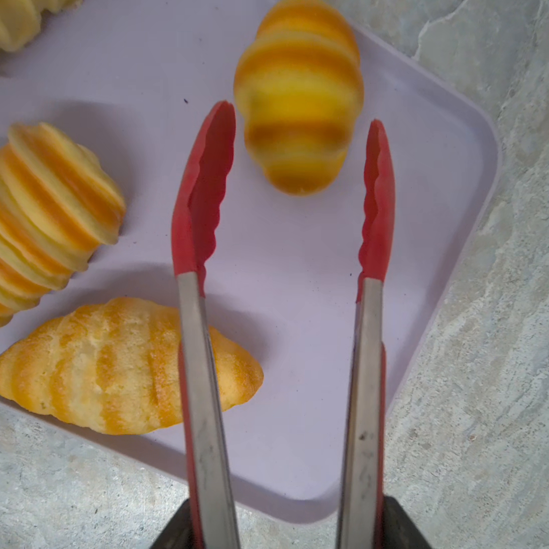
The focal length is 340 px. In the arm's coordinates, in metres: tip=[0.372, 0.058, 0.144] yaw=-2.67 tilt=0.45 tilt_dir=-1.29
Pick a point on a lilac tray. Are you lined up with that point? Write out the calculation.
Lilac tray: at (293, 312)
Spot straight below the gripper: (265, 404)
Gap right in the picture ≈ 0.017 m
Gap up in the picture ≈ 0.054 m
Picture right, in the arm's axes = (cos(yaw), sin(yaw)) = (cos(-2.67), sin(-2.67)) = (-0.891, -0.454)
Picture up, in the arm's axes = (-sin(yaw), cos(yaw)) = (0.454, -0.891)
Move = gap right × picture right + gap up × picture up = 0.017 × (-0.891, -0.454) + 0.054 × (0.454, -0.891) = (0.009, -0.056) m
Goal = tip + move = (0.372, 0.058) + (0.009, -0.056) = (0.381, 0.002) m
Distance to move = √(0.009² + (-0.056)²) = 0.057 m
Lined up (within 0.02 m)? 0.057 ≥ 0.02, so no
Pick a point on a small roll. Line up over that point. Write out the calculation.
Small roll: at (300, 98)
Spot straight below the gripper: (265, 404)
Gap right in the picture ≈ 0.015 m
Gap up in the picture ≈ 0.151 m
Picture right, in the arm's axes = (cos(yaw), sin(yaw)) = (cos(-2.67), sin(-2.67)) = (-0.891, -0.454)
Picture up, in the arm's axes = (-sin(yaw), cos(yaw)) = (0.454, -0.891)
Move = gap right × picture right + gap up × picture up = 0.015 × (-0.891, -0.454) + 0.151 × (0.454, -0.891) = (0.055, -0.141) m
Goal = tip + move = (0.372, 0.058) + (0.055, -0.141) = (0.427, -0.083) m
Distance to move = √(0.055² + (-0.141)²) = 0.151 m
Lined up before the move (within 0.02 m)? 0.151 ≥ 0.02, so no
